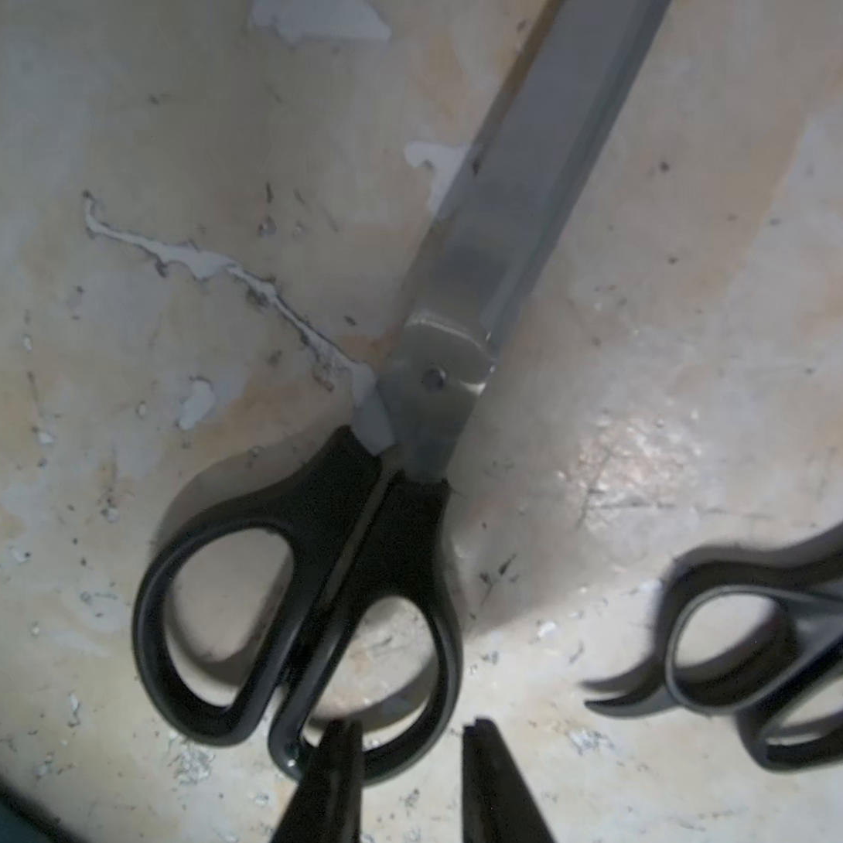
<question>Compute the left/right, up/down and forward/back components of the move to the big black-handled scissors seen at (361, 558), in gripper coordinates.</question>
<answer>Left: 0.006 m / up: 0.028 m / forward: 0.018 m</answer>
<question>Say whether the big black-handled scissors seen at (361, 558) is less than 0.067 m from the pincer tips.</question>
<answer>Yes</answer>
